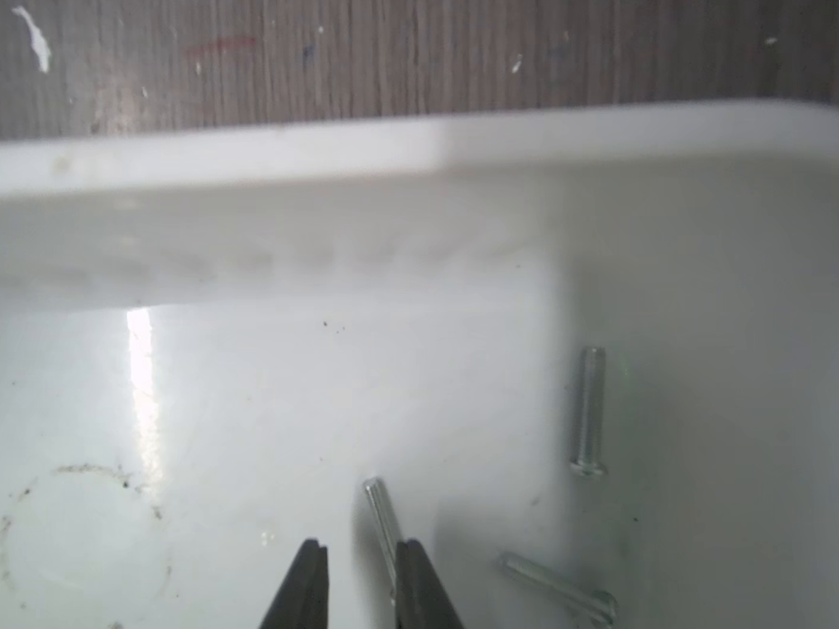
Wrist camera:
whats the distance to the shallow white plastic storage box at 136,342 from the gripper fingers Answer: Distance from the claw tips to the shallow white plastic storage box at 136,342 is estimated at 7.9 cm.
Are the gripper fingertips closer than 3 cm to the bright metal screw at 587,464? Answer: No.
